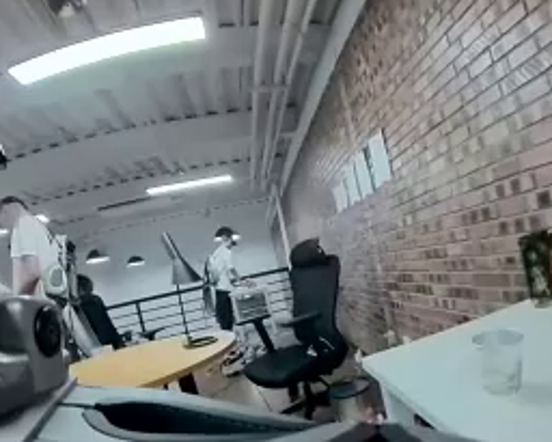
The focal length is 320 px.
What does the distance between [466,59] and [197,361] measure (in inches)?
57.96

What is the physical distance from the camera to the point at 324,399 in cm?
190.5

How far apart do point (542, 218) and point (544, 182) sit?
111 millimetres

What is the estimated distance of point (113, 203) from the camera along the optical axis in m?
5.480

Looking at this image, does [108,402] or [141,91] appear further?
[141,91]

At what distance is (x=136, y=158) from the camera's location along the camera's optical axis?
4523 millimetres

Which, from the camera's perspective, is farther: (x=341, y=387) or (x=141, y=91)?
(x=141, y=91)

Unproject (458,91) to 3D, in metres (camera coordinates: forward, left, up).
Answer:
(1.062, -0.650, 0.512)

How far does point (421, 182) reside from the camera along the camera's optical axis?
4.648ft

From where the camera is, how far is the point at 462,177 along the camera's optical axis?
1.104 metres

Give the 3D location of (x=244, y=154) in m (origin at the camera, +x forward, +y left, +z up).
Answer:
(5.283, 0.505, 1.046)

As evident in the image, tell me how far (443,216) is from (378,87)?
89.2 centimetres

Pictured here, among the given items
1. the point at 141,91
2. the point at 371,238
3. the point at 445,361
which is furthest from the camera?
the point at 141,91

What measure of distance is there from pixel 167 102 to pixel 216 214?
2037 mm

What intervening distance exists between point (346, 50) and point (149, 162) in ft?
12.929

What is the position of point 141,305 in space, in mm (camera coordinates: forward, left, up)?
(5321, 2235, -1306)

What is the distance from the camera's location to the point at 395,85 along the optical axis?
1.544 metres

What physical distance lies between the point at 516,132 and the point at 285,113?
11.600 ft

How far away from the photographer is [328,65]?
2.560 meters

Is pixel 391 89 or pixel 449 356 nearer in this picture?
pixel 449 356

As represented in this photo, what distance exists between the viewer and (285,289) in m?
4.865

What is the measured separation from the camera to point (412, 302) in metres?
1.674

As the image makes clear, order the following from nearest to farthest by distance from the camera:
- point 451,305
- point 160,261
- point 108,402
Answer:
point 108,402, point 451,305, point 160,261
